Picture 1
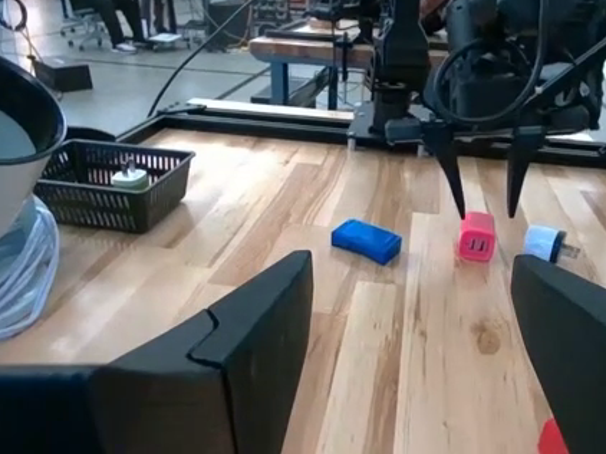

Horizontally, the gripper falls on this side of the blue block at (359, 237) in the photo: right
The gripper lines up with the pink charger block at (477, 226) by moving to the right.
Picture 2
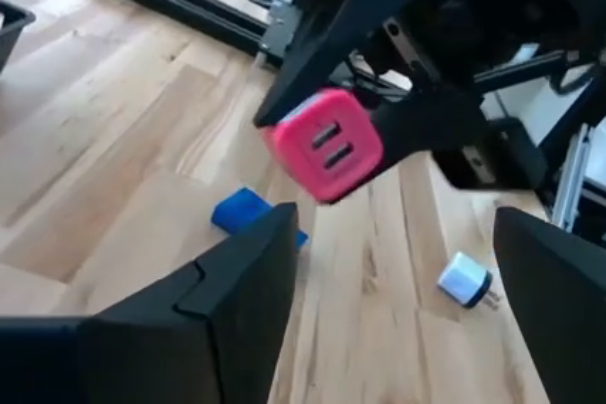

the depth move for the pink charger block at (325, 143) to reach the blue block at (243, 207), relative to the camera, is farther
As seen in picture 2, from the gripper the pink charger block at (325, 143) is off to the left.
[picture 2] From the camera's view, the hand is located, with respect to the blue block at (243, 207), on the right.
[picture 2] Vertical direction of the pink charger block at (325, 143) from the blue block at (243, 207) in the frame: up
